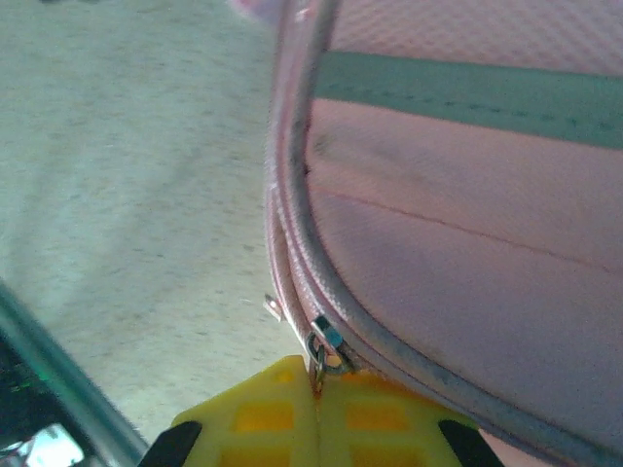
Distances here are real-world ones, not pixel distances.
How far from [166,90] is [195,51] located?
0.036m

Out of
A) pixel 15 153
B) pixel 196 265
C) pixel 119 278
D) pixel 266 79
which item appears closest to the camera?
pixel 266 79

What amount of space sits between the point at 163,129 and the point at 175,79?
0.037m

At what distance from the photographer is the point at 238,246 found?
256mm

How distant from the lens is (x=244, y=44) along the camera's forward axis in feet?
0.800

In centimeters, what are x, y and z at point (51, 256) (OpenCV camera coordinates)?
(-24.3, 1.8, 34.9)

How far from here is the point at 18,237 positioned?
1.216 ft

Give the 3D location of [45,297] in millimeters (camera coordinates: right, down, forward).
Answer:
(-254, 57, 357)

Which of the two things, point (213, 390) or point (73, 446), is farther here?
point (73, 446)

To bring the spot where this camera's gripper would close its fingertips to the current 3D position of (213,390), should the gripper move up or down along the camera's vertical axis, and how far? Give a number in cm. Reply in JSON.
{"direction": "down", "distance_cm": 7.6}

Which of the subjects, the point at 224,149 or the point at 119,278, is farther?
the point at 119,278

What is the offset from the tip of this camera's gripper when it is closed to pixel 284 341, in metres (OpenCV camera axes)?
(-0.019, 0.032, 0.151)

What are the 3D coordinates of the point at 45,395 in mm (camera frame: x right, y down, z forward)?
(-254, 150, 357)

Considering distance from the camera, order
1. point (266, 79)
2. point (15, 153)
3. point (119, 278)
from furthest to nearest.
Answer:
point (15, 153) → point (119, 278) → point (266, 79)

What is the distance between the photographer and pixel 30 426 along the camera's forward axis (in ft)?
1.142

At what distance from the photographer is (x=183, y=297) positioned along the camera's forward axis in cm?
28.0

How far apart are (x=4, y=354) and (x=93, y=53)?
0.977 ft

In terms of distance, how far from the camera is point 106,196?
0.311 metres

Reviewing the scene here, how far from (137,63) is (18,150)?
175 millimetres

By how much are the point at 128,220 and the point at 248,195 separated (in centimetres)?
11.8

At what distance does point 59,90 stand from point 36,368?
0.857 feet

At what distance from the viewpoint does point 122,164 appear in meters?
0.301

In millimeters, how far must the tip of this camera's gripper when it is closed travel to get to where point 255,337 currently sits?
169

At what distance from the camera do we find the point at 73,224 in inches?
13.08

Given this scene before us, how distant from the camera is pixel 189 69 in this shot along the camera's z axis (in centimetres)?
26.5
